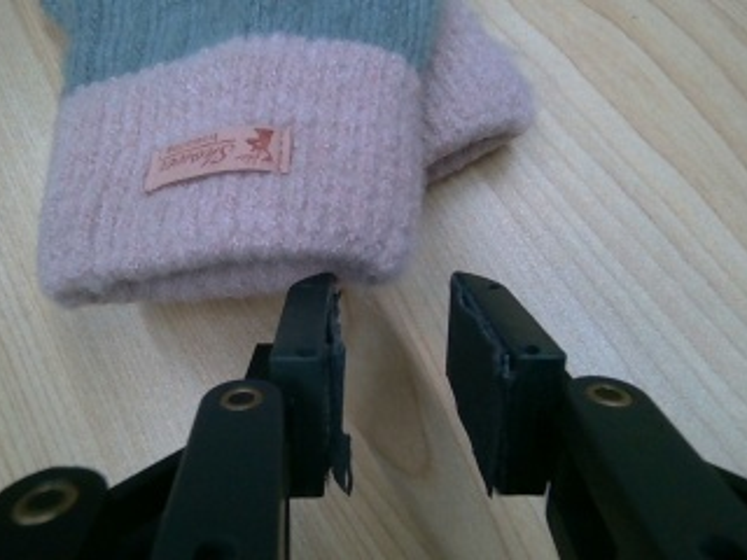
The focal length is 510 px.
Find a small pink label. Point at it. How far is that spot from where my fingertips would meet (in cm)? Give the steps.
Where the fingertips would meet: at (389, 309), depth ≈ 11.2 cm
Small pink label: at (220, 157), depth ≈ 10.7 cm
Ahead = object depth - fingertip depth = 10.7 - 11.2 = -0.5 cm
Right of the fingertips ≈ -3.6 cm
Down from the fingertips ≈ -3.2 cm
Total distance = √(ahead² + right² + down²) = √((-0.5)² + (-3.6)² + (-3.2)²) = 4.8 cm
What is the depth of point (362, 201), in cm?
10.6
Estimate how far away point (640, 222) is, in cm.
13.1
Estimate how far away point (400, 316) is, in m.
0.127
